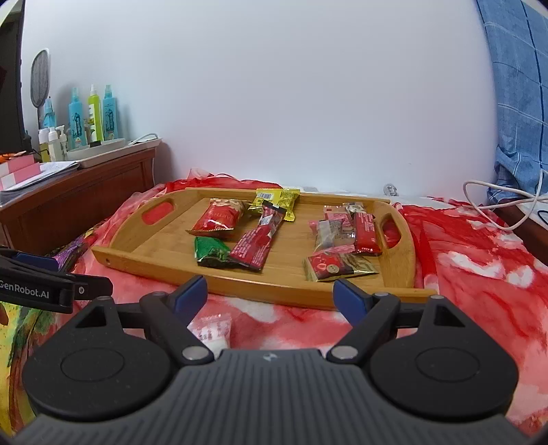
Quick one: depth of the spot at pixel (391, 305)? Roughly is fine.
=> 3 inches
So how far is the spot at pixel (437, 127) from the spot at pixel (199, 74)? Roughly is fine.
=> 25 inches
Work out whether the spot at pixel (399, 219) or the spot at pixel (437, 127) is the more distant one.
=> the spot at pixel (437, 127)
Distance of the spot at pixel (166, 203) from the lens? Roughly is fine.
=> 16 inches
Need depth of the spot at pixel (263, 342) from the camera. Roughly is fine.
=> 7 inches
